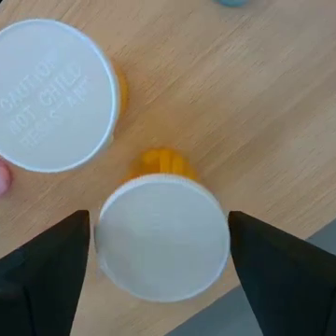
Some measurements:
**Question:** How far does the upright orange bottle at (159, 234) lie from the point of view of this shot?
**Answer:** 0.098 meters or so.

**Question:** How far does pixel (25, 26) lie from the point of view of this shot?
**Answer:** 0.079 meters or so.

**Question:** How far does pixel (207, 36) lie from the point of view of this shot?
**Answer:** 0.144 meters or so.

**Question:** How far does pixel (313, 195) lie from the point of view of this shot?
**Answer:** 0.168 meters or so.

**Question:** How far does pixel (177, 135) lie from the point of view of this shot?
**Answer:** 0.156 meters or so.

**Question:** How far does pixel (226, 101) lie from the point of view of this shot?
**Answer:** 0.152 meters or so.

